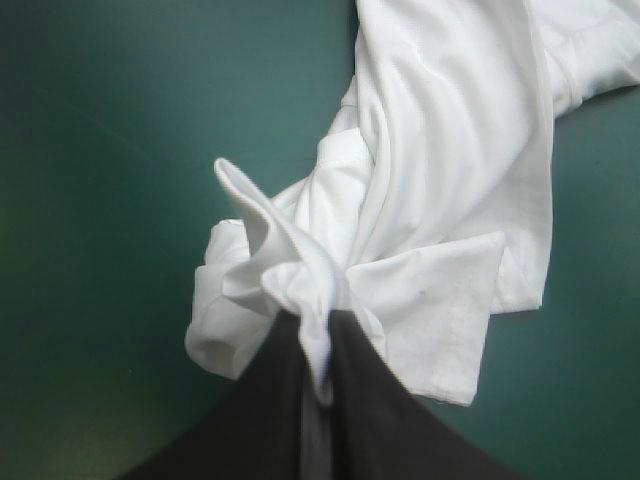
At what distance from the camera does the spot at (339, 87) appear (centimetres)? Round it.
36
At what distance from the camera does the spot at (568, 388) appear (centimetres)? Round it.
32
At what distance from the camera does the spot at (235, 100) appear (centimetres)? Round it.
35
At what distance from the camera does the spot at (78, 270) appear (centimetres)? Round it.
32
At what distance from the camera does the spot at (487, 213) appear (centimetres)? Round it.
31
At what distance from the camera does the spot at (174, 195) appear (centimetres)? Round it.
33
